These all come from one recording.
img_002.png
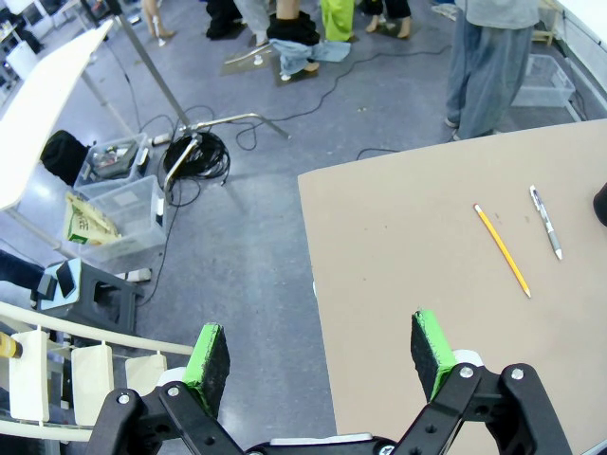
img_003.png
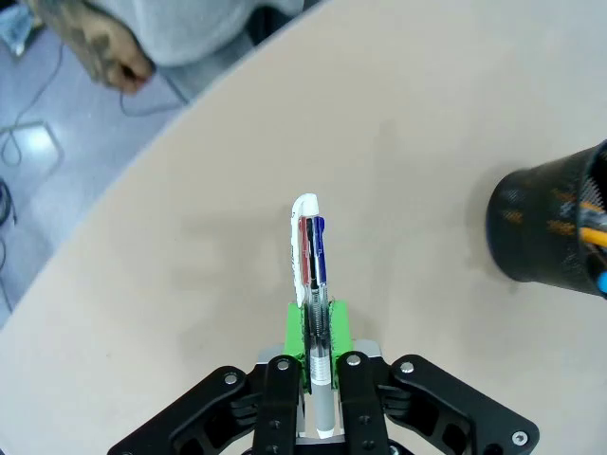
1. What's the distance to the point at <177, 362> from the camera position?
Approximately 0.22 metres.
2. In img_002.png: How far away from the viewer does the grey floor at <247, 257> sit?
Approximately 1.64 metres.
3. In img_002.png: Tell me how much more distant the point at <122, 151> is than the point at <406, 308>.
Approximately 1.55 metres.
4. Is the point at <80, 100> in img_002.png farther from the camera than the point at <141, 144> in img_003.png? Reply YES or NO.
YES.
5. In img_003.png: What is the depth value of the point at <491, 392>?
Approximately 0.21 metres.
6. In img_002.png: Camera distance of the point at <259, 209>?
Approximately 1.75 metres.
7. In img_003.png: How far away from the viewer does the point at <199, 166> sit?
Approximately 0.22 metres.
